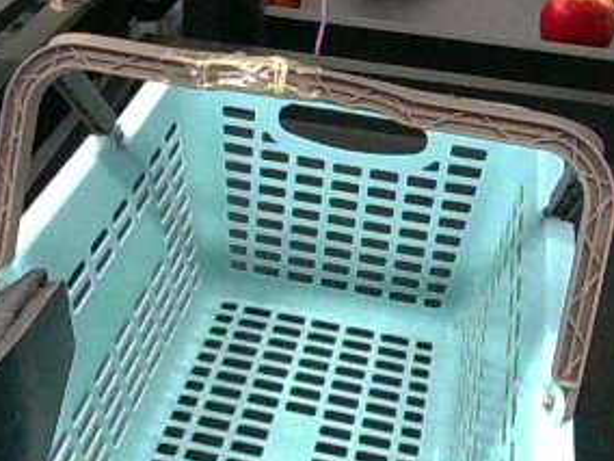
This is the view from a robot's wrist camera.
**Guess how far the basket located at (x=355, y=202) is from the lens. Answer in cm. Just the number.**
65.2

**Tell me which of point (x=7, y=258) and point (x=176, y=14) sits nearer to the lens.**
point (x=7, y=258)

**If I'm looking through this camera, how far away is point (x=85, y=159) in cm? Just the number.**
50.0

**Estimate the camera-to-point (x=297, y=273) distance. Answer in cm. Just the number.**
70.0

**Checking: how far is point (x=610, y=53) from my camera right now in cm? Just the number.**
95.1

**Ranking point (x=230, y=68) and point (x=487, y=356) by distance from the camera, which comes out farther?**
point (x=487, y=356)

